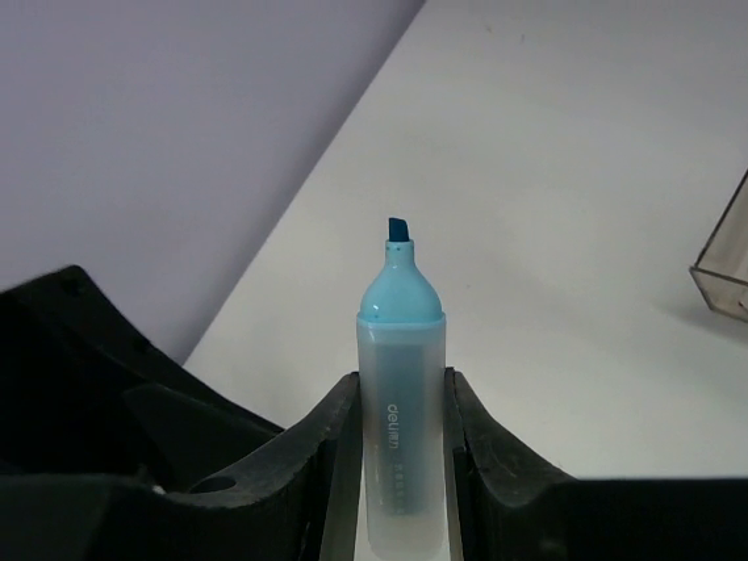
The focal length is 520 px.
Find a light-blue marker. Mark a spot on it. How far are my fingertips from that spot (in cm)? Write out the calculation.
Where the fingertips would meet: pixel (404, 386), depth ≈ 14.9 cm
Light-blue marker: pixel (401, 322), depth ≈ 13.0 cm
Ahead = object depth − fingertip depth = 13.0 − 14.9 = -1.9 cm
Right of the fingertips ≈ 0.0 cm
Down from the fingertips ≈ -1.8 cm
Distance = √(ahead² + right² + down²) = √((-1.9)² + 0.0² + (-1.8)²) = 2.6 cm
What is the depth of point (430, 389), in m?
0.137
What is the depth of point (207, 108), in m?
0.550
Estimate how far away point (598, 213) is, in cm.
38.0
